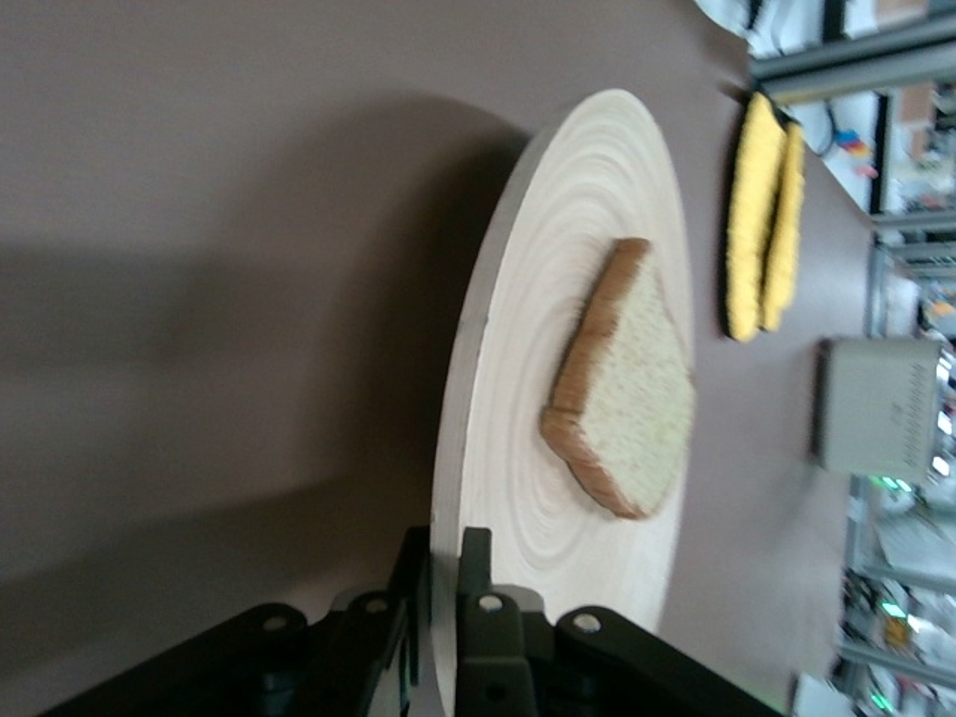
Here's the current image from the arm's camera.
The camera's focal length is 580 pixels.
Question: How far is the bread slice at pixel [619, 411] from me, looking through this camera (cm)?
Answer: 26.5 centimeters

